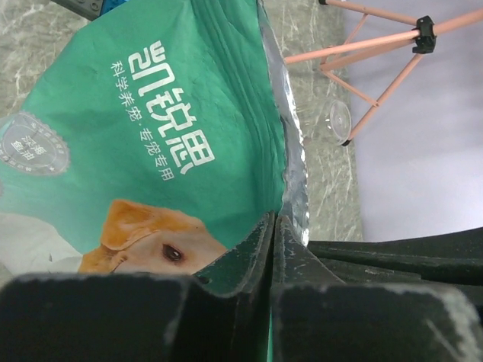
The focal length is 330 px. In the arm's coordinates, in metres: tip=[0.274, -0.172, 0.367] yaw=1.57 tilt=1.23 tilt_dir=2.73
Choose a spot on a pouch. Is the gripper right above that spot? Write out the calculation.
Pouch: at (142, 126)
Where the gripper would land: (218, 221)
Offset right in the image ≈ -0.039 m
Offset up in the image ≈ 0.046 m
Image right, in the arm's axes = (cos(yaw), sin(yaw)) = (cos(1.57), sin(1.57)) = (0.001, 1.000)
Image up, in the arm's axes = (-sin(yaw), cos(yaw)) = (-1.000, 0.001)
Move = offset right × image right + offset up × image up = -0.039 × (0.001, 1.000) + 0.046 × (-1.000, 0.001) = (-0.046, -0.039) m
Goal = tip + move = (0.274, -0.172) + (-0.046, -0.039) = (0.228, -0.211) m
Length of the move = √((-0.046)² + (-0.039)²) = 0.060 m
Lined up (within 0.02 m)? 0.060 ≥ 0.02, so no
